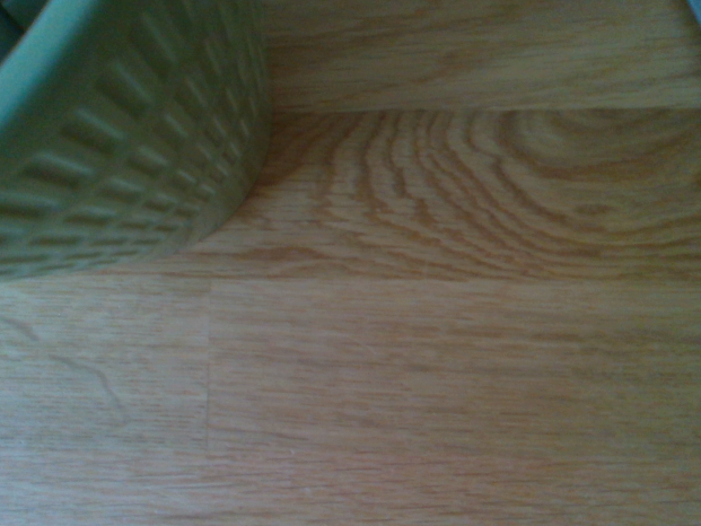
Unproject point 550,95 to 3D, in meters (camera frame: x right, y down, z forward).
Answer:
(0.059, -0.049, 0.202)

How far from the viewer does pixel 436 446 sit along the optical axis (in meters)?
0.197

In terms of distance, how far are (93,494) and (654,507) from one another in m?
0.159

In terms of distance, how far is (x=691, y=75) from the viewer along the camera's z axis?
0.659 ft

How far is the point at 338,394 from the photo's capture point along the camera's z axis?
19.9 cm

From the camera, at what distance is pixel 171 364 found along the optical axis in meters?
0.201

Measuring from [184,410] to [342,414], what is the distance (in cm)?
4.6

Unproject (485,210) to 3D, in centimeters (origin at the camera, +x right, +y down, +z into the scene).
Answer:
(4.0, -1.5, 20.1)

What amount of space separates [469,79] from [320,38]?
4.6cm

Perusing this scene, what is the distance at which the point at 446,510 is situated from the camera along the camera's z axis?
0.643ft

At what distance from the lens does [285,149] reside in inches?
8.03

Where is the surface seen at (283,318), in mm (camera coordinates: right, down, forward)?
(-20, 16, 200)

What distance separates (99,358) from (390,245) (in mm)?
91

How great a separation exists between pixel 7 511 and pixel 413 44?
0.595ft

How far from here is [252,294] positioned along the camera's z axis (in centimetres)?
20.1

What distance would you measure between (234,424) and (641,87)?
6.06 inches

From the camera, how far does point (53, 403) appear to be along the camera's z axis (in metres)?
0.201

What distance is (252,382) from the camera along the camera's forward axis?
0.656 feet
